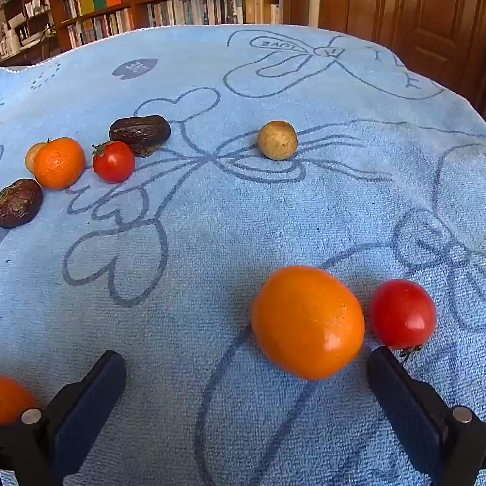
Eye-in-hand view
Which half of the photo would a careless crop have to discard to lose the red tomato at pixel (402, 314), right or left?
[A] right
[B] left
[A] right
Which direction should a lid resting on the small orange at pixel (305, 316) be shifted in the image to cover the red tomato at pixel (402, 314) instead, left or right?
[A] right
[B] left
[A] right
